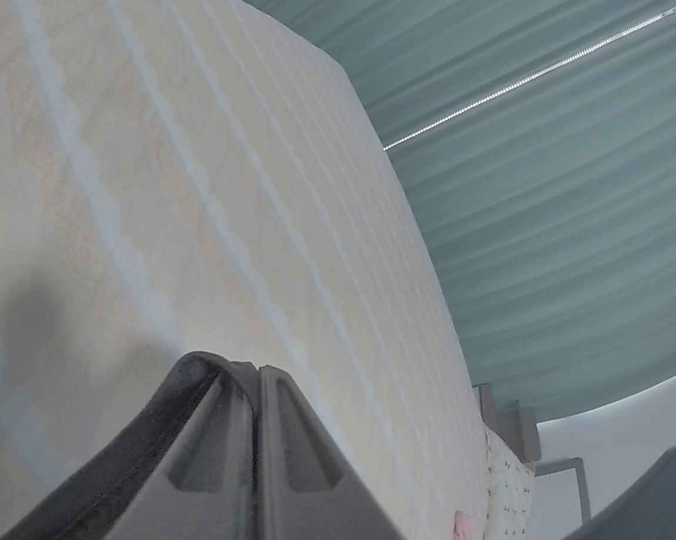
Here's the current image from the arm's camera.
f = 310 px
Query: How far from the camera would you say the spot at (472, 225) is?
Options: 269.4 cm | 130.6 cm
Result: 130.6 cm
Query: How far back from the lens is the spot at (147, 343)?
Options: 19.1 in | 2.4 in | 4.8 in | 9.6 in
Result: 4.8 in
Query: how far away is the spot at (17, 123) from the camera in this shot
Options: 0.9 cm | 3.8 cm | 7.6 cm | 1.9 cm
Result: 7.6 cm
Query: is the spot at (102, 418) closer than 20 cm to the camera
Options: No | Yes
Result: Yes
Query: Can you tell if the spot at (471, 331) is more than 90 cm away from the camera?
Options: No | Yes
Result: Yes
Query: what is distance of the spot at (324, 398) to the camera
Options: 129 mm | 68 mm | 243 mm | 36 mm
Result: 243 mm
